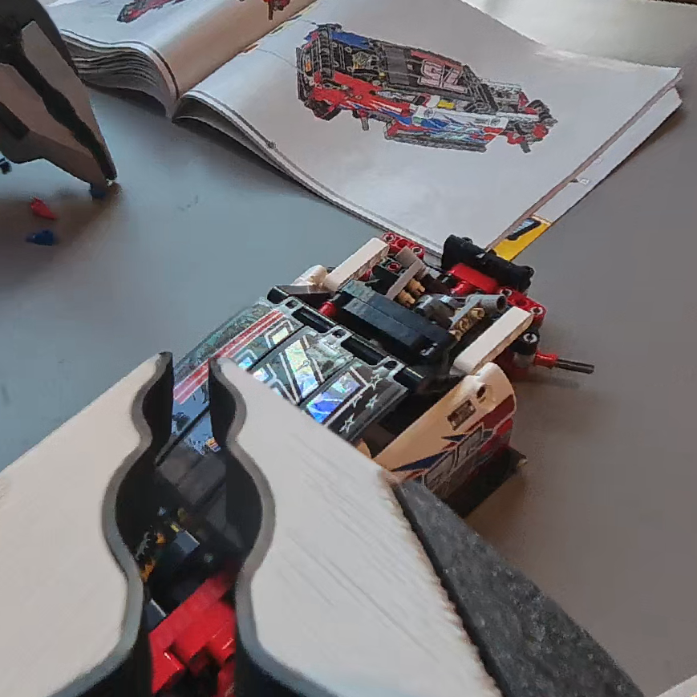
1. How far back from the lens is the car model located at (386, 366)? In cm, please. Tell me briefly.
24.5 cm from the camera.
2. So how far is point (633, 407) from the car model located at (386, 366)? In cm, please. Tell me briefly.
Roughly 12.6 cm in a straight line.
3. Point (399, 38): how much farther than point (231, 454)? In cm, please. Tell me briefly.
Roughly 37.5 cm farther from the camera.
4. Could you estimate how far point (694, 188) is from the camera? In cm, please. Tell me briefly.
Roughly 40.1 cm from the viewpoint.
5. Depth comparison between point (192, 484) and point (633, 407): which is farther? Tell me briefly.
Point (633, 407), I'd say.
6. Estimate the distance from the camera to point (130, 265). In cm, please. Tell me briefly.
Close to 38.5 cm.
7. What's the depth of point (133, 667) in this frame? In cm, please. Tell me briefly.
About 6.3 cm.
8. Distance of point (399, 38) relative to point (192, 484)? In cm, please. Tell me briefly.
About 37.7 cm, straight-line.
